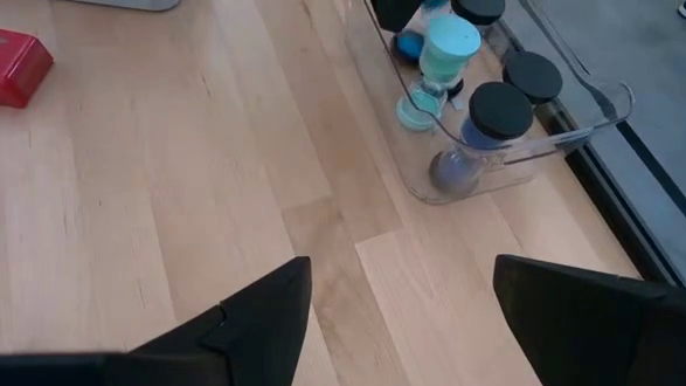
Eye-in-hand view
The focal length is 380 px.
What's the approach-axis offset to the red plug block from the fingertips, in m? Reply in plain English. The approach depth from the fingertips to the red plug block is about 0.233 m.
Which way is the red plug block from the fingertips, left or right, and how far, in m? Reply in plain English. The left/right displacement of the red plug block relative to the tool tip is 0.290 m left.
